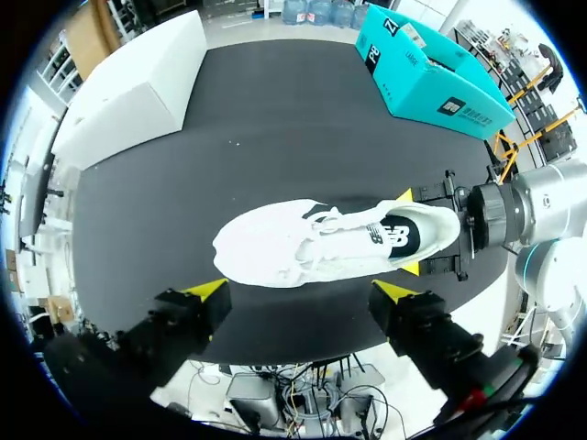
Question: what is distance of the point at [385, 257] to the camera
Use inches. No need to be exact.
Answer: 7 inches

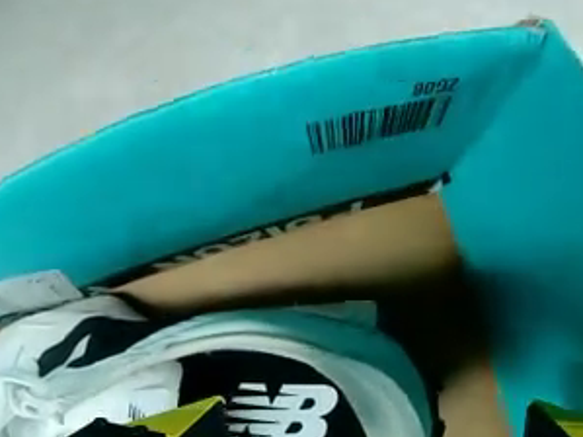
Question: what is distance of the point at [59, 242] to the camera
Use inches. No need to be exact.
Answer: 5 inches

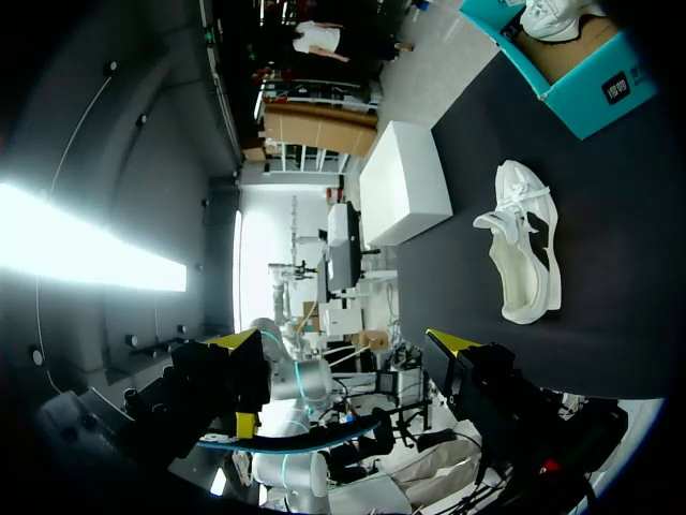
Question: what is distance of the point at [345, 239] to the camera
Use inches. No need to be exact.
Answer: 72 inches

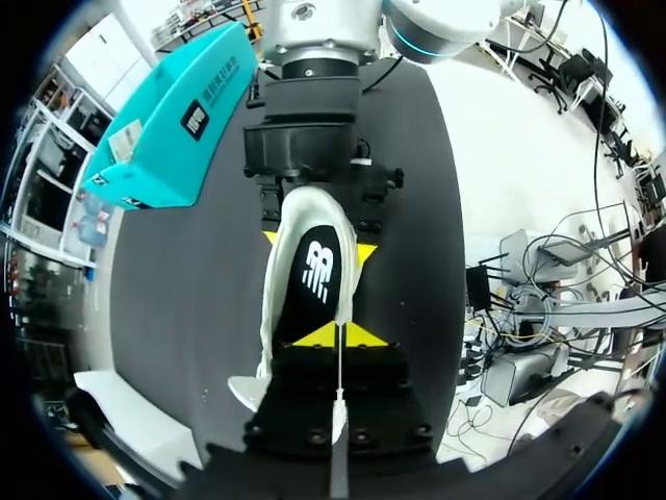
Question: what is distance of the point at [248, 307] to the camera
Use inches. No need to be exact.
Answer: 10 inches

